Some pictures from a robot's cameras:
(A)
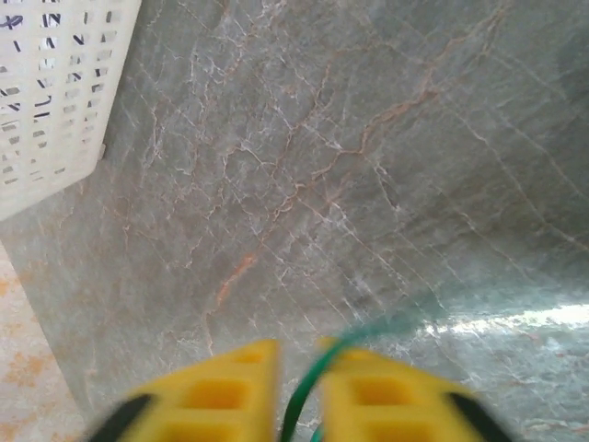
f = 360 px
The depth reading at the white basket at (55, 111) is 171 mm.
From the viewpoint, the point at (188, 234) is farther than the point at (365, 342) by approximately 61 mm.
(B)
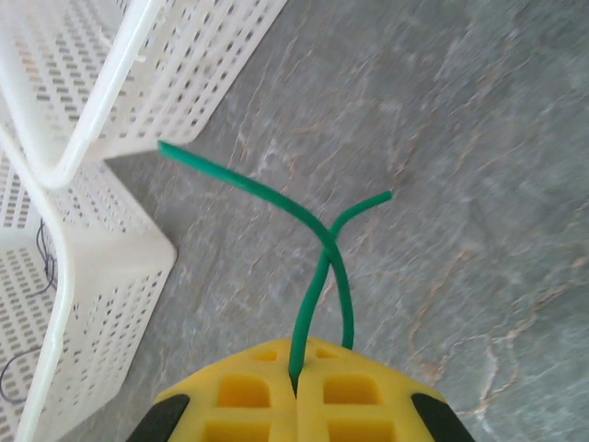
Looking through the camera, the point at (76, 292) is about 211 mm away.
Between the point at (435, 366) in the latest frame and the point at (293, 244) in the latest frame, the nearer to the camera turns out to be the point at (435, 366) in the latest frame.
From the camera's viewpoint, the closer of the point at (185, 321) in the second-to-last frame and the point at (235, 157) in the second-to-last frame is the point at (235, 157) in the second-to-last frame.
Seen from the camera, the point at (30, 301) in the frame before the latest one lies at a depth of 552 mm.
